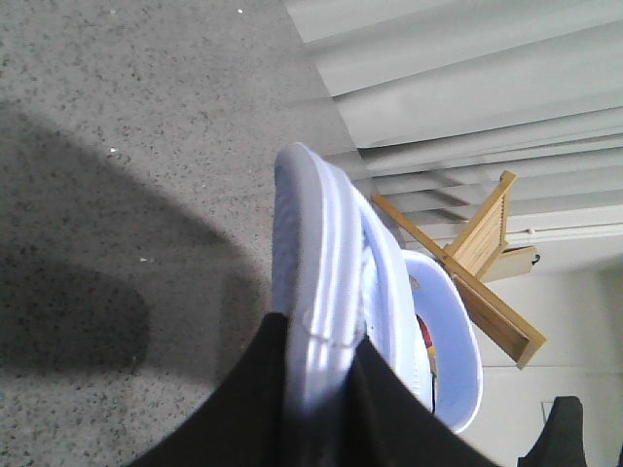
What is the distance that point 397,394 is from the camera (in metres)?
0.080

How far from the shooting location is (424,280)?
26.2cm

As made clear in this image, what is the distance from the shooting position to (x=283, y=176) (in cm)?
14.0

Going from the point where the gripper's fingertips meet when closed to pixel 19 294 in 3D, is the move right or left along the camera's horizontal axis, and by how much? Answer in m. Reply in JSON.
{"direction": "left", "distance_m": 0.118}

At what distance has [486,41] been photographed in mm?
643

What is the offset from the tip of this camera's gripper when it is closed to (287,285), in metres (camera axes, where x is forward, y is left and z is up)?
(0.015, 0.006, 0.013)

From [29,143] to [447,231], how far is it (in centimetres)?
123.3

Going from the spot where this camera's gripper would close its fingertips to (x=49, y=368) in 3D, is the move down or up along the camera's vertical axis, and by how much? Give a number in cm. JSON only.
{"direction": "down", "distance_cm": 3.2}

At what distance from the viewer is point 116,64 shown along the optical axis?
0.874 feet

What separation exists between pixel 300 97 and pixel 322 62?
117 mm

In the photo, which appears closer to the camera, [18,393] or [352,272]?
[352,272]

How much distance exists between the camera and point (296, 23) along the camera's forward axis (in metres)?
0.599

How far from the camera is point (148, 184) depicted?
28.2 centimetres

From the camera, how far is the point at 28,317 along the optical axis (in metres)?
0.199

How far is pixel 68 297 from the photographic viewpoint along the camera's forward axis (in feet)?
0.719

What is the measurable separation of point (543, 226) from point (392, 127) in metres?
0.672

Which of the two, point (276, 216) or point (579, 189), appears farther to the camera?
point (579, 189)

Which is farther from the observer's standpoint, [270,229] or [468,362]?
[270,229]

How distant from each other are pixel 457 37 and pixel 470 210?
0.659 meters

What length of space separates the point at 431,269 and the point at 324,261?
0.167 m

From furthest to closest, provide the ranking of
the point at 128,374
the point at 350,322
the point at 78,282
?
the point at 128,374 → the point at 78,282 → the point at 350,322

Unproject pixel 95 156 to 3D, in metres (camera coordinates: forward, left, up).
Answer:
(0.244, 0.109, 0.029)

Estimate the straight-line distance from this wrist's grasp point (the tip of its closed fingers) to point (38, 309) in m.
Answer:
0.144

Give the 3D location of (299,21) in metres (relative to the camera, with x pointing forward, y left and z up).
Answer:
(0.595, 0.016, 0.237)

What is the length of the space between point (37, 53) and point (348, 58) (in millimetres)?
504

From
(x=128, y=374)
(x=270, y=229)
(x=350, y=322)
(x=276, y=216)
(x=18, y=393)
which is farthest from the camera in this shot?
(x=270, y=229)

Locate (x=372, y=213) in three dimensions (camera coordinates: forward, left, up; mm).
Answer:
(164, -21, 0)
